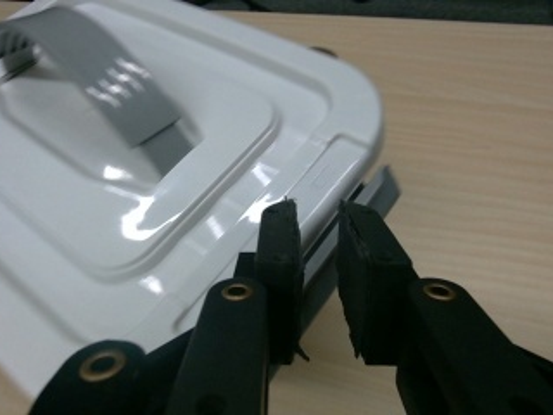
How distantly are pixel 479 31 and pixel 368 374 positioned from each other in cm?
35.3

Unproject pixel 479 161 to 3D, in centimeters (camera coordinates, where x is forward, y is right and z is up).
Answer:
(28.9, 15.9, 3.6)

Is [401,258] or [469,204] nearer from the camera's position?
[401,258]

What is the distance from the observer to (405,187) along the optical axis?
0.28m

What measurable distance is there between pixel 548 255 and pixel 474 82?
0.570 feet

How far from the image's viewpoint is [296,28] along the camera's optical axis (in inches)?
16.41

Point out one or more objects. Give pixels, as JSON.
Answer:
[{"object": "grey handle", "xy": [104, 82]}, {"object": "grey latch", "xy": [386, 184]}]

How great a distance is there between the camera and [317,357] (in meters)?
0.23

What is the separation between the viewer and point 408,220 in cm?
26.9

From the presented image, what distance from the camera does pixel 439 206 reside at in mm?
272

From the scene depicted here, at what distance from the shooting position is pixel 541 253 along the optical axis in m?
0.24

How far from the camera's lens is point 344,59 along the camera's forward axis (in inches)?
14.83

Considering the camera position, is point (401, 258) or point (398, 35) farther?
point (398, 35)

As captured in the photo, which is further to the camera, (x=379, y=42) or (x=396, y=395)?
(x=379, y=42)

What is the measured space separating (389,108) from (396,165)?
6.5cm

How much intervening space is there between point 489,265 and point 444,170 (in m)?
0.08

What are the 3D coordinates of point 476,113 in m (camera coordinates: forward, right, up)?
(0.316, 0.171, 0.081)

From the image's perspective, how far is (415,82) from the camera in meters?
0.35
